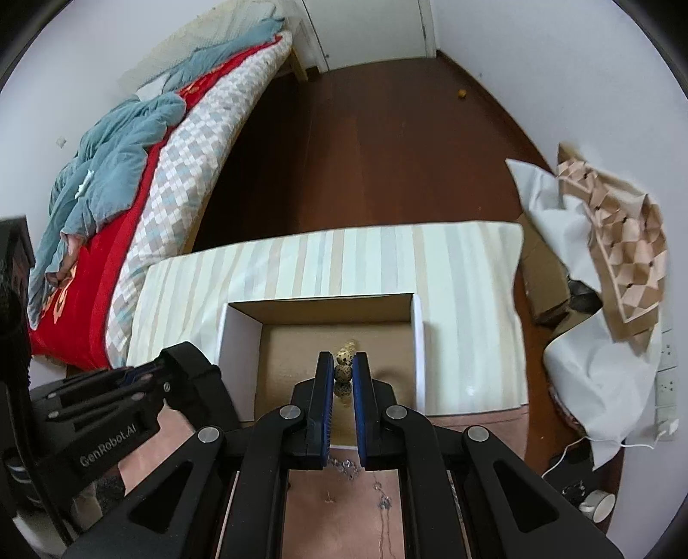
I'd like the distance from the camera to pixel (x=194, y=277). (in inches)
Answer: 14.4 in
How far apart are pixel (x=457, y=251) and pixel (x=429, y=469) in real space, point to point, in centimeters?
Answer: 26.9 cm
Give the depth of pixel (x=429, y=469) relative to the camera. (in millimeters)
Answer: 51 mm
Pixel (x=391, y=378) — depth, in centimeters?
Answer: 24.5 cm
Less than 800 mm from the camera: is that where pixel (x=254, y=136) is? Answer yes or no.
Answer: no
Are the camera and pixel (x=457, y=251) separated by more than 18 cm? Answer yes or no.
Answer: yes
